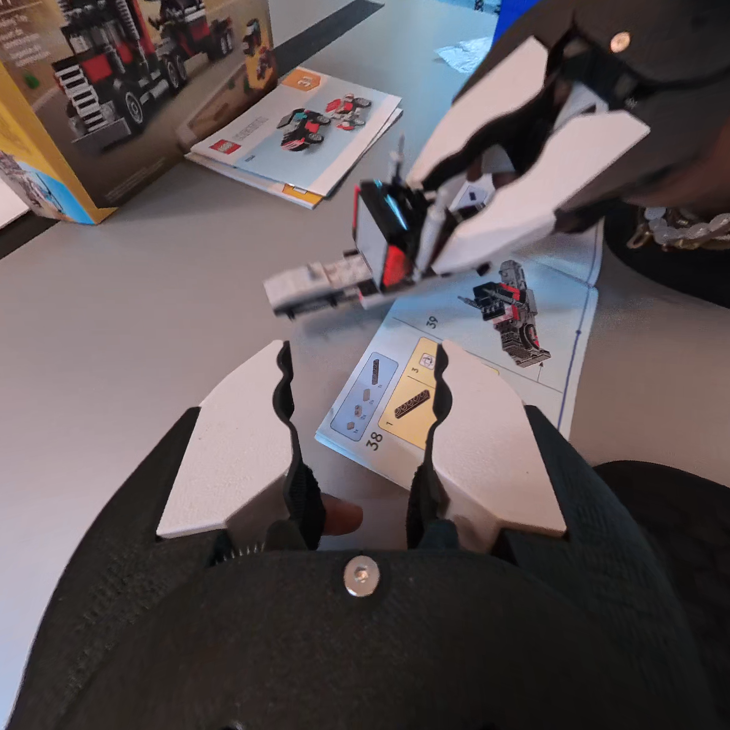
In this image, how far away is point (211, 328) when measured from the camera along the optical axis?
18.8cm

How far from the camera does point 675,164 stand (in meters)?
0.115

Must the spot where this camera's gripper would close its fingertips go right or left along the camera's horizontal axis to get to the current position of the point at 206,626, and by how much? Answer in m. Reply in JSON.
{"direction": "left", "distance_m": 0.022}

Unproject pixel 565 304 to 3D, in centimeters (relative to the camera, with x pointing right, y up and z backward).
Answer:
(14.5, 4.4, -22.1)

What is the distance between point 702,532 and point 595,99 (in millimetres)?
203

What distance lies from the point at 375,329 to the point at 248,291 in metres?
0.088

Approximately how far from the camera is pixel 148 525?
0.060 metres

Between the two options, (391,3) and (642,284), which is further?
(391,3)

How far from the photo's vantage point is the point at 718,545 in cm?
13.5

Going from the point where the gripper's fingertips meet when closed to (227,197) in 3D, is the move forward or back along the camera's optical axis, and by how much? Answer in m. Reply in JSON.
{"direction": "forward", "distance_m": 0.102}

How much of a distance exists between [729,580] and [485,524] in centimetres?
15.6

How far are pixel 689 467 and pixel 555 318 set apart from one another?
0.363 ft

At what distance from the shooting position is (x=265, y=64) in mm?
309

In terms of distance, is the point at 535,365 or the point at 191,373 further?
the point at 535,365

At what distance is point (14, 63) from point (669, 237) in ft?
1.204

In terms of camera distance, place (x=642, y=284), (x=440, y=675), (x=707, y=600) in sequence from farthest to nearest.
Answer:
(x=642, y=284) → (x=707, y=600) → (x=440, y=675)

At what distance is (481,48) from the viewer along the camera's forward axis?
1.445 feet

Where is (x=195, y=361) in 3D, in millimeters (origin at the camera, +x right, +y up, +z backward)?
(-98, 2, -177)

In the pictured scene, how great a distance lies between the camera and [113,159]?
212 mm

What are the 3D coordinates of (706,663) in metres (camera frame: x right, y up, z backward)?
(0.129, -0.113, -0.115)

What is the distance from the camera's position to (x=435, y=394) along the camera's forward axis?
0.105 metres

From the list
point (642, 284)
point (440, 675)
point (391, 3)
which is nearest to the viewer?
point (440, 675)

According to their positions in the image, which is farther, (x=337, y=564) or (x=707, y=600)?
(x=707, y=600)

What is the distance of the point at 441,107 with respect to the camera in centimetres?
34.8

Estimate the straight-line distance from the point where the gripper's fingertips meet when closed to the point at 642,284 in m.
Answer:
0.242

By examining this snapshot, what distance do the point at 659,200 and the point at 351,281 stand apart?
0.168 m

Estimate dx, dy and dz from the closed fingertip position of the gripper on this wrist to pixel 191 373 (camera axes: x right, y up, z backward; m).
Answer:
(-0.097, -0.014, -0.030)
